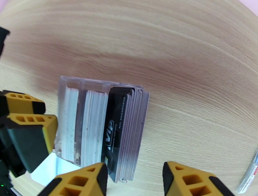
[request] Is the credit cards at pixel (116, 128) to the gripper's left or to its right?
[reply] Left, that's it.
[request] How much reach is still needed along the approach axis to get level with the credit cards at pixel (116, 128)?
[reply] Roughly 34 millimeters ahead of the tips.
